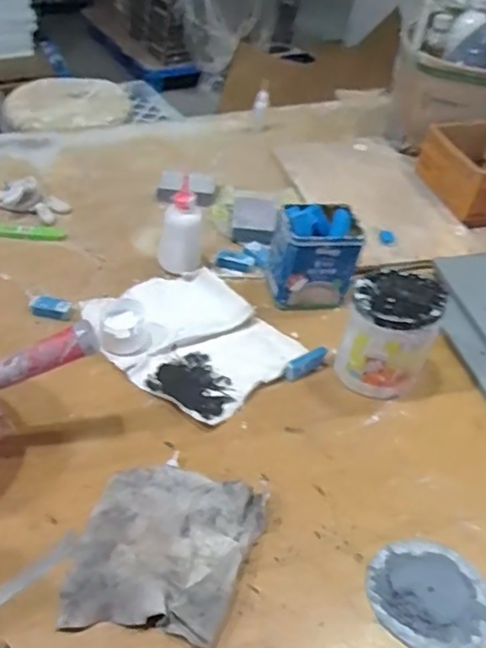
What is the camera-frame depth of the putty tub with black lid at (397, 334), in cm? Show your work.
Opposite edges: (405, 270), (374, 398)
Real span across the view: about 15.9 cm
Span in pixels = sqrt((405 - 374)^2 + (398 - 270)^2) = 132 px
Focal length: about 600 px
Depth = focal length * real span / span in pixels = 600 * 15.9 / 132 = 72.3 cm
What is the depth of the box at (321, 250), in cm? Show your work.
Opposite edges: (315, 204), (315, 309)
Real span across the view: about 14.6 cm
Span in pixels = 309 - 204 = 105 px
Depth = focal length * real span / span in pixels = 600 * 14.6 / 105 = 83.4 cm
